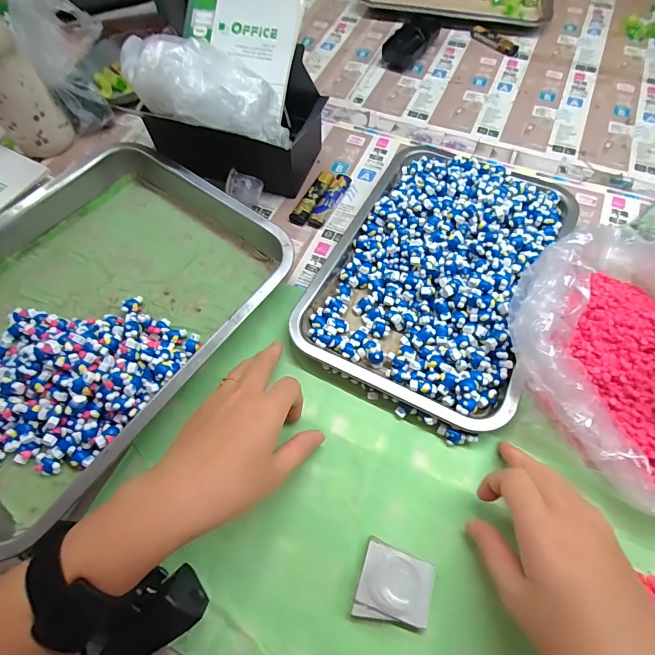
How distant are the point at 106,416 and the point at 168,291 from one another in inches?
5.52

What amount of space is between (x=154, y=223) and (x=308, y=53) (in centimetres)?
40.1

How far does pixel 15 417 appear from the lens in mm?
334

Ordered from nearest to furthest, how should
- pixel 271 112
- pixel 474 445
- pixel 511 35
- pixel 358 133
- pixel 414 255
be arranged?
1. pixel 474 445
2. pixel 414 255
3. pixel 271 112
4. pixel 358 133
5. pixel 511 35

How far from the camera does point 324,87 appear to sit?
1.908ft

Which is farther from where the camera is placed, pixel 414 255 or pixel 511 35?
pixel 511 35

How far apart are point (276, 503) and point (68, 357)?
210mm

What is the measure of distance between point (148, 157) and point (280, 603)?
0.45m

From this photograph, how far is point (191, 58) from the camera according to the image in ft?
1.28

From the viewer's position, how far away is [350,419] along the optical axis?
0.35m

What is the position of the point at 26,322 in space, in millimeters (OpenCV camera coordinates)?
(-293, -5, 387)

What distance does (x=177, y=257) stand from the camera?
0.43m

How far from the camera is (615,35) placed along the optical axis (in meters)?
0.62

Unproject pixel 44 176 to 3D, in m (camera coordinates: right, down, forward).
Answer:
(-0.326, -0.174, 0.459)

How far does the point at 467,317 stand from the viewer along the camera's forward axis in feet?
1.18

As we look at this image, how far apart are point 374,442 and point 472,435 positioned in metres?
0.08

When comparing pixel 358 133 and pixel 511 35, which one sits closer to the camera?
pixel 358 133

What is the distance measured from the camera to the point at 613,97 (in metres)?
0.55

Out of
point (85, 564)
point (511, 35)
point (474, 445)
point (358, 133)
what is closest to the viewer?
point (85, 564)

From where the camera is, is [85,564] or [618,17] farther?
[618,17]

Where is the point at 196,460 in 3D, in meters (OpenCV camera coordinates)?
(-0.081, 0.082, 0.246)

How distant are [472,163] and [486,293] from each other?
180mm

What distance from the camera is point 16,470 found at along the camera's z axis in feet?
1.11
